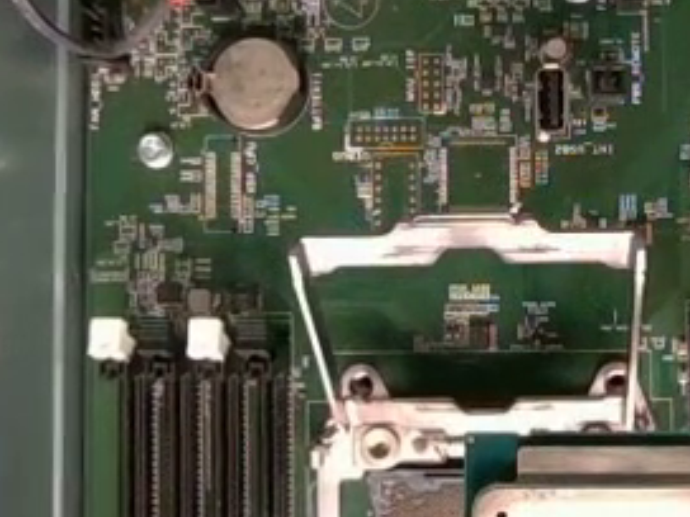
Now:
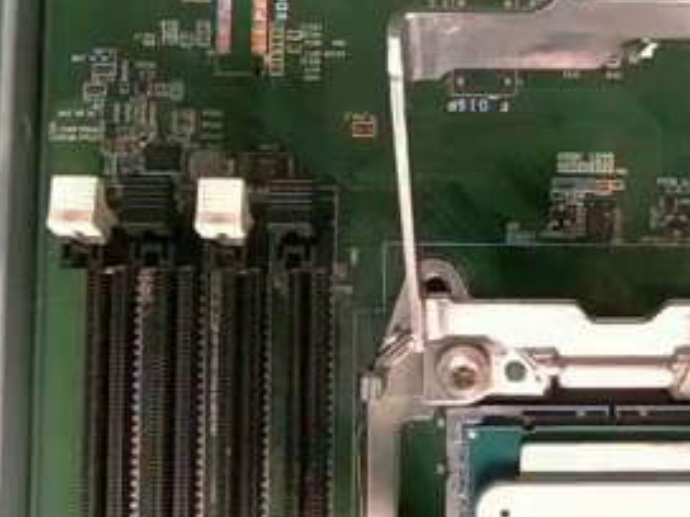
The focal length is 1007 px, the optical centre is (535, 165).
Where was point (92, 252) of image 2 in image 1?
[120, 368]
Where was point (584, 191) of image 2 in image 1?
[469, 312]
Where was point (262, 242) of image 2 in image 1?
[235, 359]
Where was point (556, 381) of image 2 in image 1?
[447, 452]
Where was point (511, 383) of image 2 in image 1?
[416, 453]
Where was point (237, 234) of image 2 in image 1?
[216, 357]
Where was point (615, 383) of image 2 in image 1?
hidden
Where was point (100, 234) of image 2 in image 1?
[124, 356]
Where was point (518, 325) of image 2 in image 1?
[414, 415]
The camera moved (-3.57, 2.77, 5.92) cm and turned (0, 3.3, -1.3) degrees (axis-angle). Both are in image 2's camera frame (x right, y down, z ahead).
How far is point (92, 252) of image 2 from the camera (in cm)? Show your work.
Match in image 1: (120, 368)
Lens distortion: small
With the camera's turn undone = (120, 368) rotated by (0, -3.3, 1.3) degrees = (46, 363)
Shift in y = 363 − 252 = 111 px
Pixels from centre = 363 − 165 = 198 px
Depth = (focal length × move down − pixels from centre × move ahead) / shift = (1007 × 2.77 − 198 × 5.92) / 111 = (2789.39 − 1172.16) / 111 = 1617.23 / 111 = 14.6 cm
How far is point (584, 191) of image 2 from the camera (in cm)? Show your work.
Match in image 1: (469, 312)
Lens distortion: small
With the camera's turn undone = (469, 312) rotated by (0, -3.3, 1.3) degrees = (407, 311)
Shift in x = 407 − 584 = -177 px
Pixels from centre = 407 − 535 = -128 px
Depth = (focal length × move right − pixels from centre × move ahead) / shift = (1007 × (-3.57) − (-128) × 5.92) / (-177) = (-3594.99 − (-757.76)) / (-177) = -2837.23 / (-177) = 16.0 cm
